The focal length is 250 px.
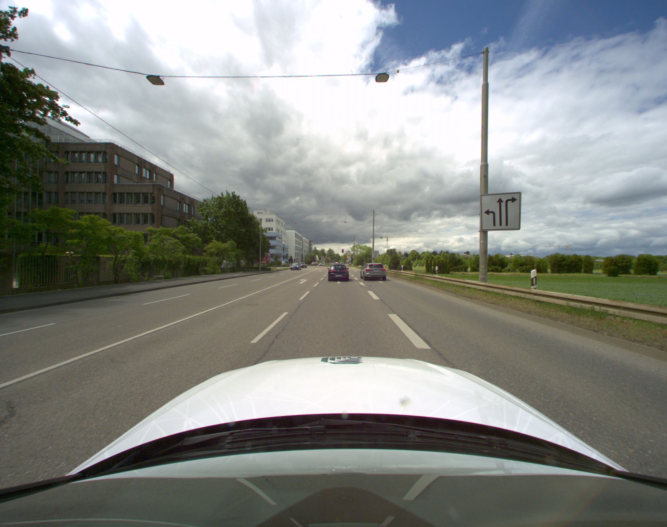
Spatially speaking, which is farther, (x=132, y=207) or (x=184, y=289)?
(x=132, y=207)

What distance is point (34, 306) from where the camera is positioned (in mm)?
8809

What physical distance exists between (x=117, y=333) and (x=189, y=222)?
35.4m

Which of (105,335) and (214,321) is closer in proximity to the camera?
(105,335)

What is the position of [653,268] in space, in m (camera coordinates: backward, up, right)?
(-68.55, -1.79, 86.58)

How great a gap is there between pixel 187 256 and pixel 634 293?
135 ft

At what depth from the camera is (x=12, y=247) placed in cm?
1092

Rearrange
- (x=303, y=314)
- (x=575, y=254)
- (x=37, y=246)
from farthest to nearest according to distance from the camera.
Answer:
(x=575, y=254), (x=37, y=246), (x=303, y=314)

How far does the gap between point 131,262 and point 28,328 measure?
14.4 m

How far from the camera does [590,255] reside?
69.8 m

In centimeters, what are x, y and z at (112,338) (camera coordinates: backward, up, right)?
(-515, -156, -467)

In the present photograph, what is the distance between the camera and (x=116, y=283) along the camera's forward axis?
1688cm

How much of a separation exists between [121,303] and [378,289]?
11480 mm

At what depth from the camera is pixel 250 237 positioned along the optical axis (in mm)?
39501

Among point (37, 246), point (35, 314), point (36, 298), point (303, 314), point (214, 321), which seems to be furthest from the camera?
point (37, 246)

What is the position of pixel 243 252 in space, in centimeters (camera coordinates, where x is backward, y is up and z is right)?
(-3912, 150, -1482)

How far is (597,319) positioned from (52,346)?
10864 millimetres

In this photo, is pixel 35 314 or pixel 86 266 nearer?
pixel 35 314

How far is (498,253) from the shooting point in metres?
71.2

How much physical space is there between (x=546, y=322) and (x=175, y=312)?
1034 cm

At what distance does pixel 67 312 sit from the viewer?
8152 millimetres

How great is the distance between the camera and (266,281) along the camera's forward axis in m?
20.5

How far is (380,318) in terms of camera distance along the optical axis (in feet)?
22.5
